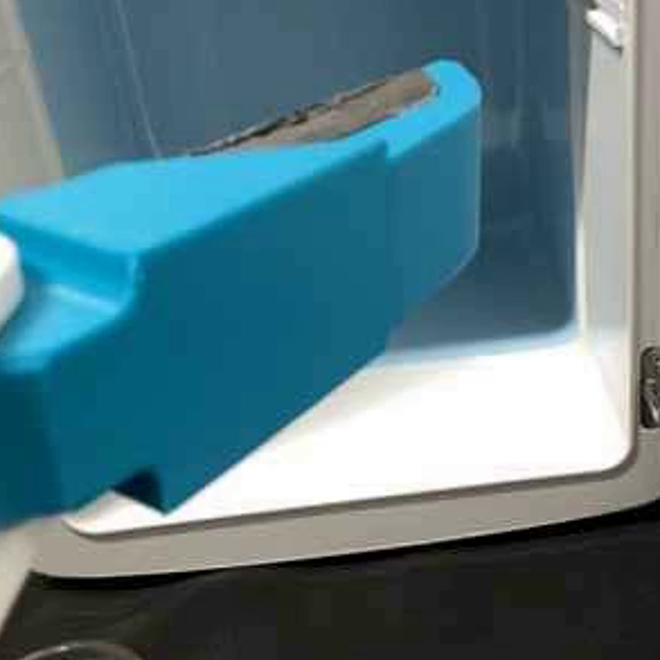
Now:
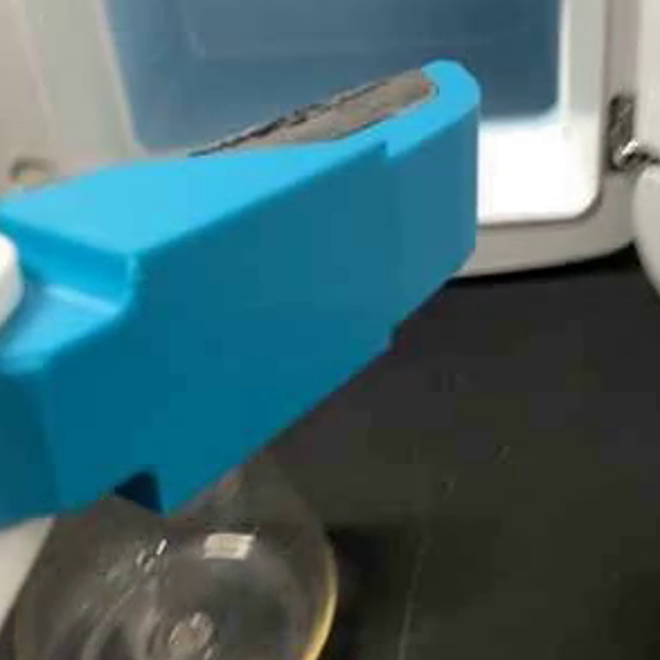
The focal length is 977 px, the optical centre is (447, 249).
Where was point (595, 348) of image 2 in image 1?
[644, 630]
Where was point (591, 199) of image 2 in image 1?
[624, 453]
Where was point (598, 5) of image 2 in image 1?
[624, 256]
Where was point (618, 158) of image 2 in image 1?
[656, 414]
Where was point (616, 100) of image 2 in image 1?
[649, 350]
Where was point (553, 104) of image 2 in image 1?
[566, 316]
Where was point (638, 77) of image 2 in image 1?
out of view
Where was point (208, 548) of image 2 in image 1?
out of view
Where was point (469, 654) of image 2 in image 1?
out of view
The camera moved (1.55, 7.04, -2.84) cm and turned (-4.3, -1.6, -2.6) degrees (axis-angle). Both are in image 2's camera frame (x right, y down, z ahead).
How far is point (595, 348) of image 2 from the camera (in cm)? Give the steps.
In image 1: (644, 630)
Lens distortion: small
Without the rotation = (644, 630) rotated by (4.3, 1.6, 2.6) degrees = (651, 559)
Disparity in y = 559 - 348 = 211 px
Pixels from centre = 559 - 249 = 310 px
Depth = (focal length · move down - pixels from centre · move ahead) / disparity = (977 · 7.04 - 310 · (-2.84)) / 211 = (6878.08 - (-880.4)) / 211 = 7758.48 / 211 = 36.8 cm
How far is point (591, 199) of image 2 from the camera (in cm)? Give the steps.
In image 1: (624, 453)
Lens distortion: small
Without the rotation = (624, 453) rotated by (4.3, 1.6, 2.6) degrees = (642, 387)
Disparity in y = 387 - 199 = 188 px
Pixels from centre = 387 - 249 = 138 px
Depth = (focal length · move down - pixels from centre · move ahead) / disparity = (977 · 7.04 - 138 · (-2.84)) / 188 = (6878.08 - (-391.92)) / 188 = 7270 / 188 = 38.7 cm
